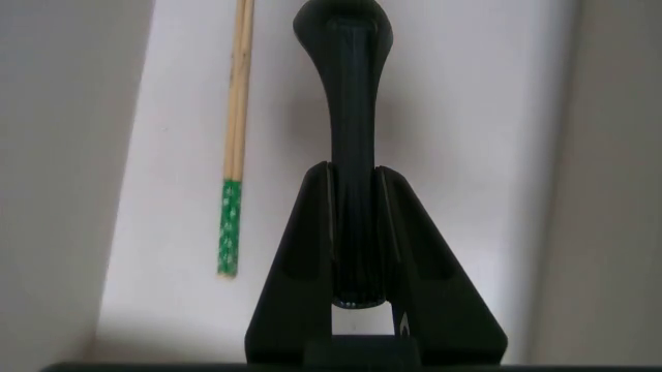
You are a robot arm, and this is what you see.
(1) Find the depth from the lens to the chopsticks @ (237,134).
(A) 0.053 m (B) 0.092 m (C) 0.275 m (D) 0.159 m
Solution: C
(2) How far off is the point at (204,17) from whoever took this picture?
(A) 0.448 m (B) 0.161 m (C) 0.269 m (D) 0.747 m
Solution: C
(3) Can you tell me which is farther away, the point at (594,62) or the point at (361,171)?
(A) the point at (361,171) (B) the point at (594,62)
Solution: B
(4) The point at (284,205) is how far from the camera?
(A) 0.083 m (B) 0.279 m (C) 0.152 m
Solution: B
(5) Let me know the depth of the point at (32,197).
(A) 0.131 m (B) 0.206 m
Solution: B
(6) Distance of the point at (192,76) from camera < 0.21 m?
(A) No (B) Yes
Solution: A
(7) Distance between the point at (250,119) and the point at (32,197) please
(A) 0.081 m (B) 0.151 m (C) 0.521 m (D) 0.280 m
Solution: B
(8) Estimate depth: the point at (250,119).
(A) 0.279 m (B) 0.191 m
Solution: A
